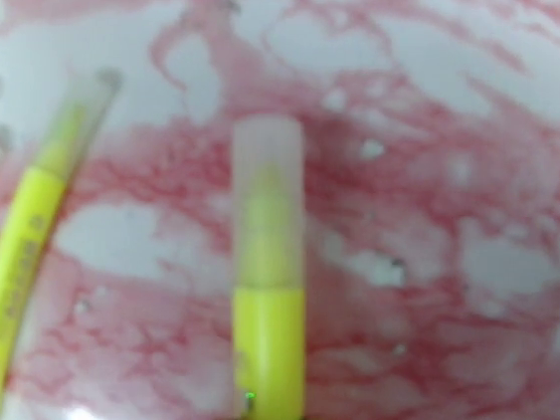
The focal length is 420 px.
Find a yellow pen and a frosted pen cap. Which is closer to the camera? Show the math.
Yellow pen: at (43, 184), depth: about 11.4 cm
Frosted pen cap: at (267, 139), depth: about 8.6 cm
Compare the depths: 8.6 < 11.4
Closer: frosted pen cap
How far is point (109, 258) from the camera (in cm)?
12.2
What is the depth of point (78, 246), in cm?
12.3
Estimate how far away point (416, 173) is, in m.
0.121
